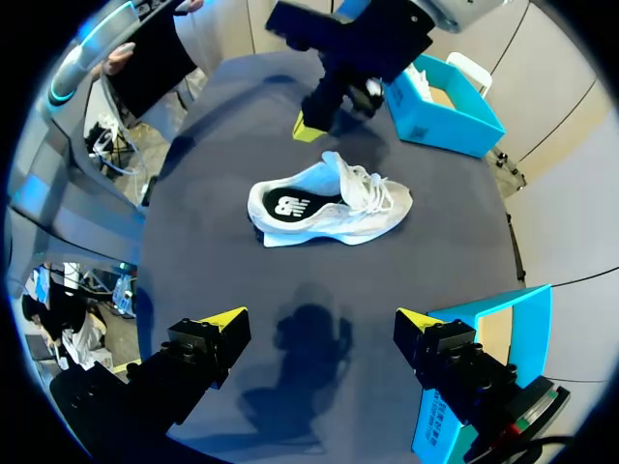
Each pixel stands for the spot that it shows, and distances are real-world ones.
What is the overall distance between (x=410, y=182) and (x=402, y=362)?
14.97 inches

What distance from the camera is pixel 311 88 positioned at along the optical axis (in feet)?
1.640

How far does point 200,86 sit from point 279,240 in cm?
93.8

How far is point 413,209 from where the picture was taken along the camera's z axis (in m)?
0.398

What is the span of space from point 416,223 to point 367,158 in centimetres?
18.2

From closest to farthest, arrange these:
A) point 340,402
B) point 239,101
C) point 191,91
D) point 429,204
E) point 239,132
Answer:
point 340,402 < point 429,204 < point 239,132 < point 239,101 < point 191,91

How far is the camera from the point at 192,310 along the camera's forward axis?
32.1 centimetres

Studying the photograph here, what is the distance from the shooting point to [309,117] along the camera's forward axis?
177 mm

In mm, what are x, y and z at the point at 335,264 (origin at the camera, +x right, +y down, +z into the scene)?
(22, 48, 361)

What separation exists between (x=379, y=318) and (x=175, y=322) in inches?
15.99

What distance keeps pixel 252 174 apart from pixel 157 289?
1.104ft

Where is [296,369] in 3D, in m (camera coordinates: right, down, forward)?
(-0.047, 0.234, 0.305)

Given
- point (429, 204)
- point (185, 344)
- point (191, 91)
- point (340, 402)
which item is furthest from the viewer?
point (191, 91)

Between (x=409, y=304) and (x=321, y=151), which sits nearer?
(x=409, y=304)

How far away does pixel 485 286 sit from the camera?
1.171ft

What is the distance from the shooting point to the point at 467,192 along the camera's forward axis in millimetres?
422

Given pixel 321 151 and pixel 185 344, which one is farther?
pixel 321 151

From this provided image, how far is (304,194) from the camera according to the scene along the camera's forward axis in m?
0.333

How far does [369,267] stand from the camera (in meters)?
0.362

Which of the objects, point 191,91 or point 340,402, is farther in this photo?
point 191,91

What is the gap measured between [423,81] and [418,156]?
261 millimetres

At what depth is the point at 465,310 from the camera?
26.1cm

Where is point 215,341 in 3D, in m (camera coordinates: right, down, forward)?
(-0.046, 0.045, 0.070)
